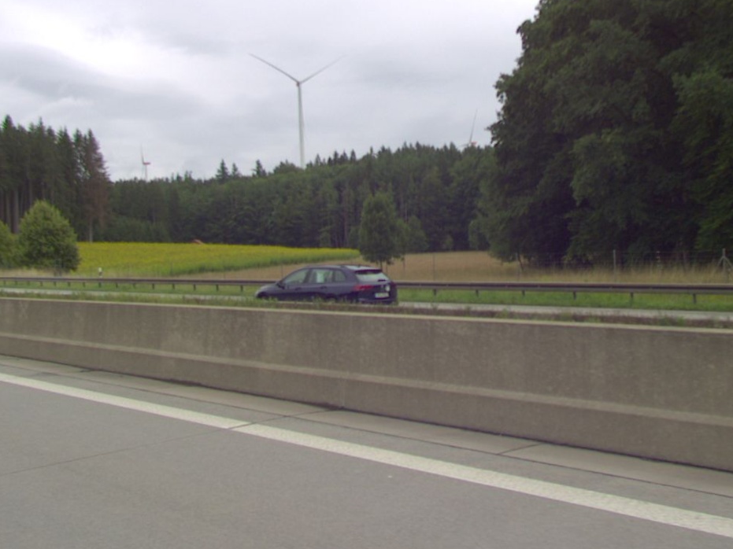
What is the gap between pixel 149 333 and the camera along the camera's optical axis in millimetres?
10912

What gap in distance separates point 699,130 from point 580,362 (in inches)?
1675

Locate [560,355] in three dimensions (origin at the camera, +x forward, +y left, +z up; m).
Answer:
(6.59, -1.64, -0.67)

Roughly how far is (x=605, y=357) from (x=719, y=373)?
0.89m

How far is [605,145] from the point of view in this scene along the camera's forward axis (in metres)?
44.0

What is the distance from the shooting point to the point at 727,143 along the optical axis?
40.6m

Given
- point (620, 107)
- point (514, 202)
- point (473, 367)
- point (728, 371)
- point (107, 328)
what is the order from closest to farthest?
point (728, 371) < point (473, 367) < point (107, 328) < point (620, 107) < point (514, 202)

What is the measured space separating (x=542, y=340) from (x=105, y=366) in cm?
722

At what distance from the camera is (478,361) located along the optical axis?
714 centimetres

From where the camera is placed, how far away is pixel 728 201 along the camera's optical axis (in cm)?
4455

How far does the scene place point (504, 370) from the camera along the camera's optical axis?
6.91 meters

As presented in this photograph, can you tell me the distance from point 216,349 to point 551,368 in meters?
4.70

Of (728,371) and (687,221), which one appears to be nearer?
(728,371)

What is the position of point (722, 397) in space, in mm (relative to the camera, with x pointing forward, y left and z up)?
(5649, -2588, -866)

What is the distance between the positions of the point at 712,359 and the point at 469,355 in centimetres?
216

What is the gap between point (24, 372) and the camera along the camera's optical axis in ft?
38.9

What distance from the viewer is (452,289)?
17.9 m

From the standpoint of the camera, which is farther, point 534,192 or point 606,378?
point 534,192

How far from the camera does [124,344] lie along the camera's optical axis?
11285 mm

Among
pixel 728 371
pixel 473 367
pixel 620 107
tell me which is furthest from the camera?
pixel 620 107

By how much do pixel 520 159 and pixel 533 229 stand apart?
876cm

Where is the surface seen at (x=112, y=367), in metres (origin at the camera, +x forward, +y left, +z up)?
(11.46, 3.66, -1.31)

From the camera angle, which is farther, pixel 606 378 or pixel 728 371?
pixel 606 378
